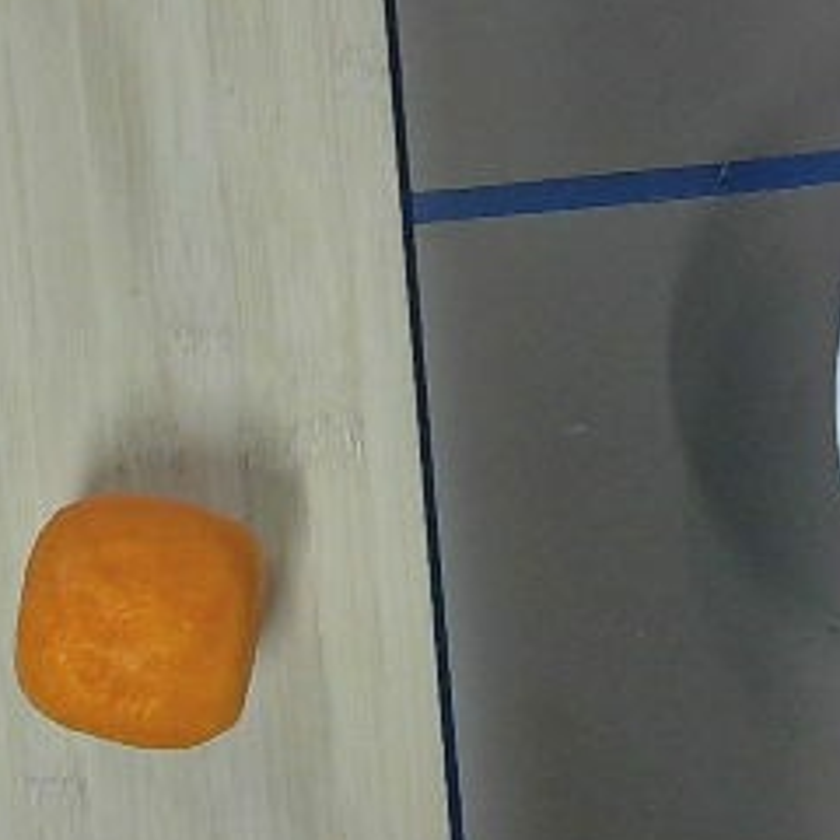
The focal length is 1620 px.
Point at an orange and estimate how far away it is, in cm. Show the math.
Location: (141, 621)
Opposite edges: (114, 745), (164, 498)
Size in pixels = sqrt((164 - 114)**2 + (745 - 498)**2) = 252 px
True size ~ 7.3 cm
Depth = focal length * true size / size in pixels = 1620 * 7.3 / 252 = 46.9 cm
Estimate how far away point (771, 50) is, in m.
0.500
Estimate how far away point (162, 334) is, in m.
0.514
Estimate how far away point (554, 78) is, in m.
0.504
